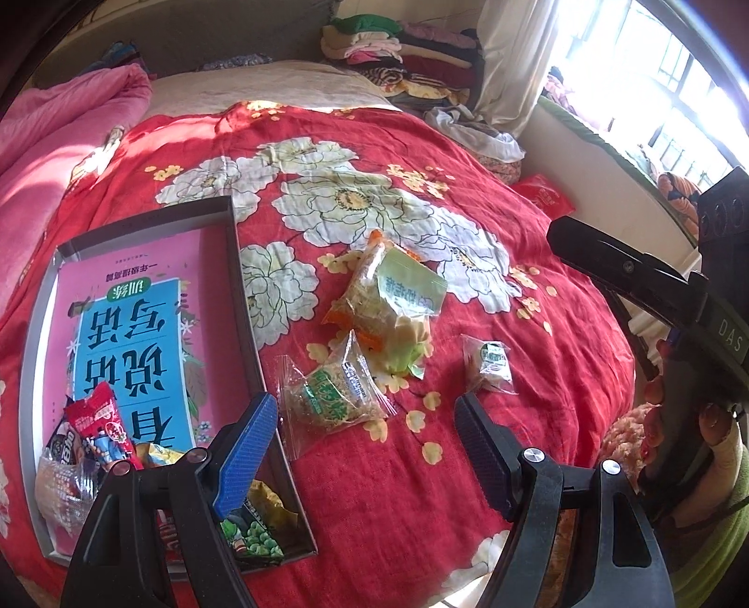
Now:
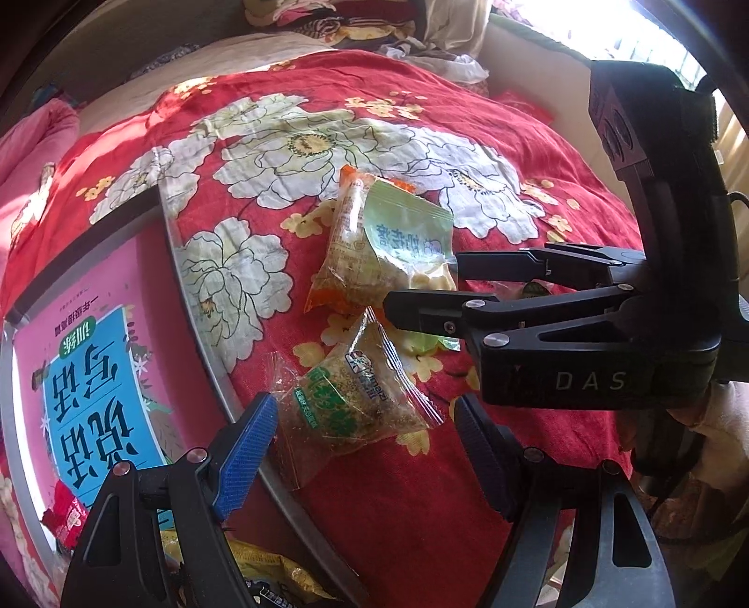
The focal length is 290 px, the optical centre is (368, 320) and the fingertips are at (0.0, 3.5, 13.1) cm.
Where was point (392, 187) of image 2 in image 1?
[404, 254]
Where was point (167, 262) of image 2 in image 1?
[225, 259]
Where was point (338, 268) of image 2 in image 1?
[352, 301]
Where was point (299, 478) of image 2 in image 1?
[296, 451]
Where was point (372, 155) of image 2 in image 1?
[397, 222]
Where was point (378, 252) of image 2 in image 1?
[382, 295]
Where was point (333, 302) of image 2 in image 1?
[343, 323]
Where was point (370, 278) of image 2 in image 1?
[372, 312]
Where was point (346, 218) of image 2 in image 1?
[366, 268]
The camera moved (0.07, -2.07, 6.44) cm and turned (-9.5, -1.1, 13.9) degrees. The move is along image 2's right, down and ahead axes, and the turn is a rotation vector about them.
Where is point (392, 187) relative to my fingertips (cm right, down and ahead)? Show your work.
Match in image 1: (404, 254)
Lens distortion: small
Without the rotation = (404, 254) rotated by (9.5, 1.1, -13.9) degrees = (388, 193)
Shift in y = 193 - 187 = 6 px, too small to triangulate
Estimated depth ≈ 14.1 cm
Right of the camera ≈ 1.2 cm
Down from the camera ≈ -7.0 cm
Offset = (right, down, depth) - fingertips = (1.2, -7.0, 14.1) - (0.0, 3.5, 13.1) = (1.2, -10.5, 1.0) cm
If I closed now, would that point be between the fingertips? no
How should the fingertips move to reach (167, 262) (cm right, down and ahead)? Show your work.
Match in image 1: (225, 259)
Lens distortion: too large to triangulate
Estimated depth ≈ 16.3 cm
Right of the camera ≈ -14.0 cm
Down from the camera ≈ -4.0 cm
Offset = (right, down, depth) - fingertips = (-14.0, -4.0, 16.3) - (0.0, 3.5, 13.1) = (-14.0, -7.5, 3.2) cm
If I closed now, would that point be between the fingertips? no
